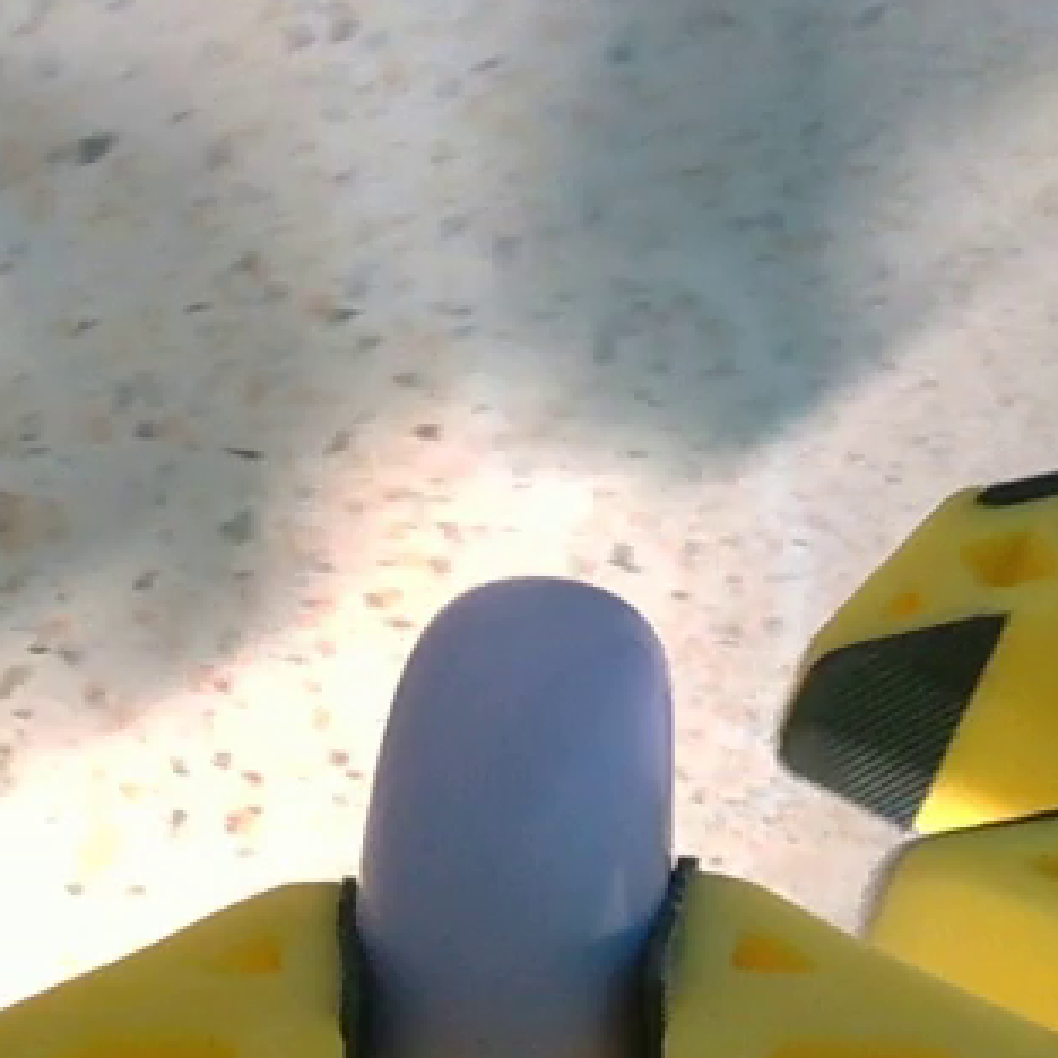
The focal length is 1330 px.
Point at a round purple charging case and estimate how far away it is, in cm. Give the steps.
Location: (510, 893)
Edges: (358, 906), (645, 939)
Size in the image = √((645 − 358)² + (939 − 906)²) = 289 px
Real size ≈ 1.7 cm
Distance = focal length × real size ÷ size in the image = 1330 × 1.7 ÷ 289 = 7.8 cm
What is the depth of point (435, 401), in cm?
14.9
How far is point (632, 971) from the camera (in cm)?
7.9
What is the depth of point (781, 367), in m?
0.215
